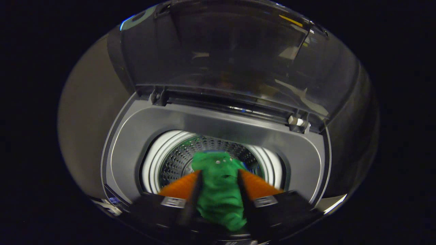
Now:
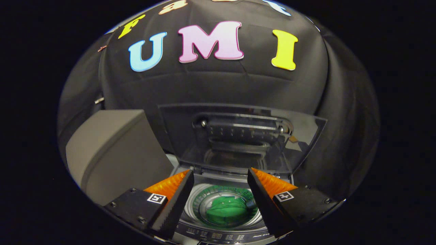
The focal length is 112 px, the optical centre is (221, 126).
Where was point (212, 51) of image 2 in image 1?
out of view
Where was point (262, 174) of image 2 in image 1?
moved
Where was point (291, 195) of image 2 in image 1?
on the gripper
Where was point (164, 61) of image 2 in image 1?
out of view
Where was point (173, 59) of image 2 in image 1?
out of view
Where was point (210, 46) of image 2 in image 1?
out of view
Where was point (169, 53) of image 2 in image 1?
out of view
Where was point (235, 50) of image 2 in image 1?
out of view
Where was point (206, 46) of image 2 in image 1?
out of view
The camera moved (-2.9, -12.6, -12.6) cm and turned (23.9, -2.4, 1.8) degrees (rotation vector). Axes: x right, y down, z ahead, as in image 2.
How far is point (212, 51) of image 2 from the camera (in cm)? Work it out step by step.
Same point in image 1: out of view, so can't triangulate
Depth ≈ 52.0 cm
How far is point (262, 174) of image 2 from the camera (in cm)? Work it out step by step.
Same point in image 1: it moved, so can't triangulate
Depth ≈ 12.0 cm
